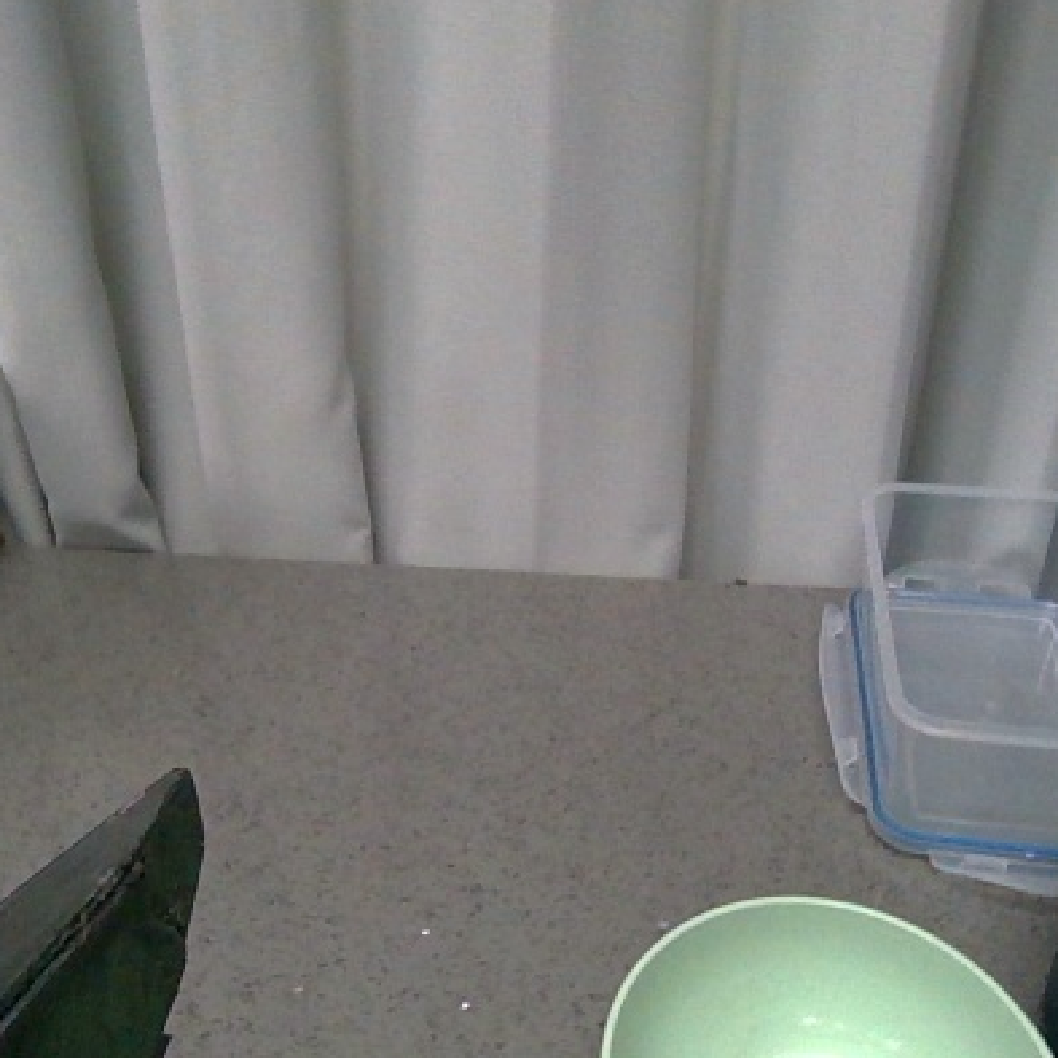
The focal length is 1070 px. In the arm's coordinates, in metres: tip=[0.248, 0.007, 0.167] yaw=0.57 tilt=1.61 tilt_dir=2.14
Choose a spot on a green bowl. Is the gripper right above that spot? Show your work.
Green bowl: at (804, 1040)
Where the gripper would land: below the picture
Gap right in the picture ≈ 0.076 m
Gap up in the picture ≈ 0.164 m
Picture right, in the arm's axes = (cos(yaw), sin(yaw)) = (cos(0.57), sin(0.57)) = (0.842, 0.540)
Picture up, in the arm's axes = (-sin(yaw), cos(yaw)) = (-0.540, 0.842)
Move = gap right × picture right + gap up × picture up = 0.076 × (0.842, 0.540) + 0.164 × (-0.540, 0.842) = (-0.025, 0.179) m
New position = tip + move = (0.248, 0.007) + (-0.025, 0.179) = (0.223, 0.186) m
Distance to move = √((-0.025)² + 0.179²) = 0.181 m
Lined up (within 0.02 m)? 0.181 ≥ 0.02, so no
